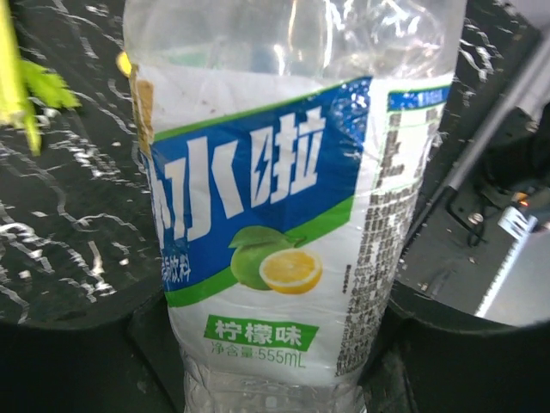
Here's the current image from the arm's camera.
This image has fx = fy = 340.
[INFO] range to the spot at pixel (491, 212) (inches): 17
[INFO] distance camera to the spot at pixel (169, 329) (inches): 4
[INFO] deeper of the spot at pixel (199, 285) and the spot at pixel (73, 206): spot at pixel (73, 206)
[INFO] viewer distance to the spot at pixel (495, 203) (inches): 17
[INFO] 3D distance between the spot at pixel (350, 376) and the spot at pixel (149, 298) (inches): 2
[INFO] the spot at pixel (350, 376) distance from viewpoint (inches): 3
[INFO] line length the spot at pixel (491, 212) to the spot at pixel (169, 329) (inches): 18
